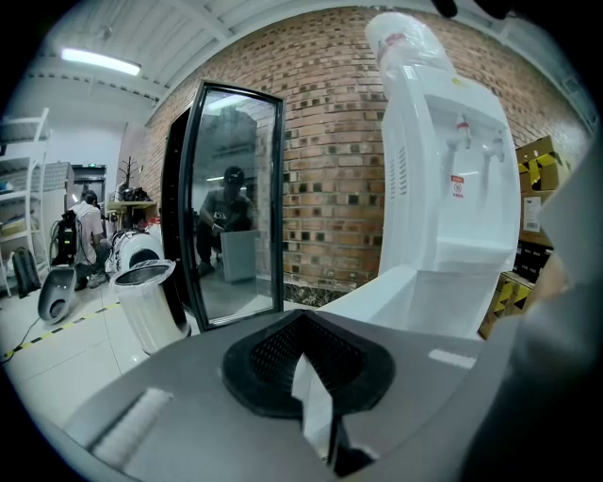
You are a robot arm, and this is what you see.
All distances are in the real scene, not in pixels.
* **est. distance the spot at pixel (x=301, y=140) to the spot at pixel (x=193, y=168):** 51.5 centimetres.
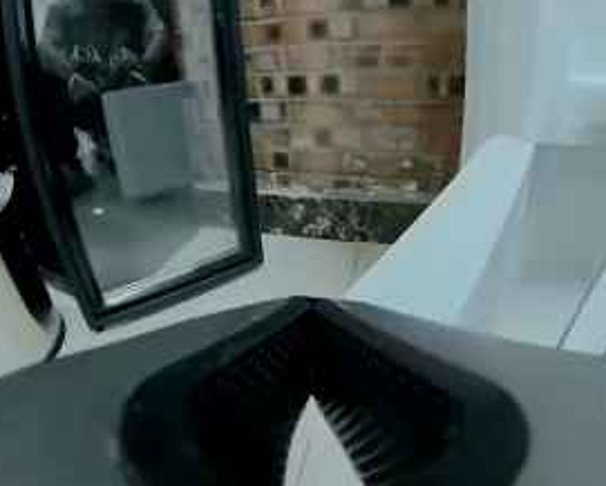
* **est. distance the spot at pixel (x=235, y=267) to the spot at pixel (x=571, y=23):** 69.7 centimetres.
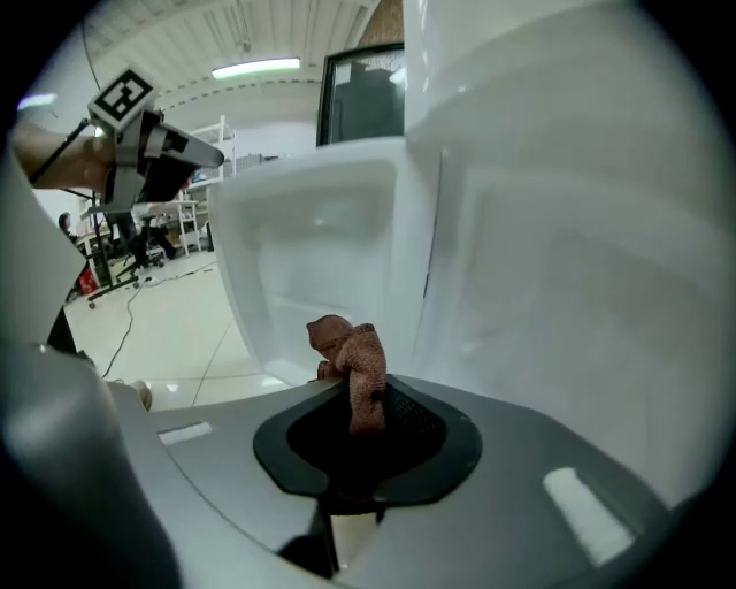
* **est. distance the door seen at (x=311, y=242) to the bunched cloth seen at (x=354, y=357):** 15.7 centimetres.
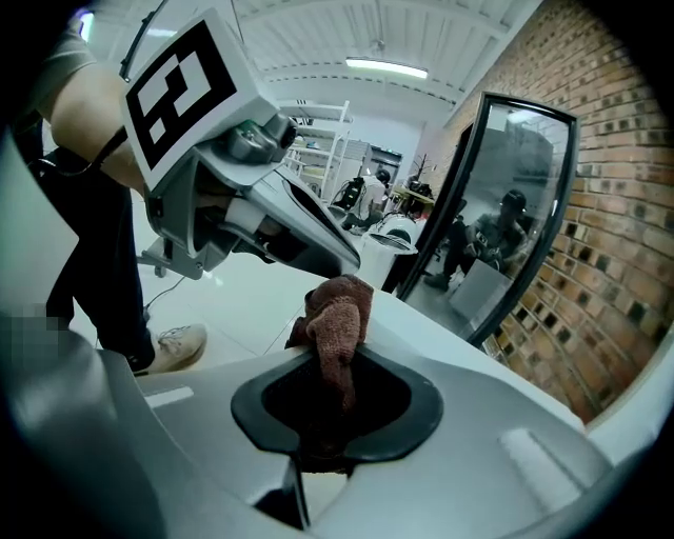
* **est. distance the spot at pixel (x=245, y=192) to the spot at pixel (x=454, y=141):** 282.9 centimetres.
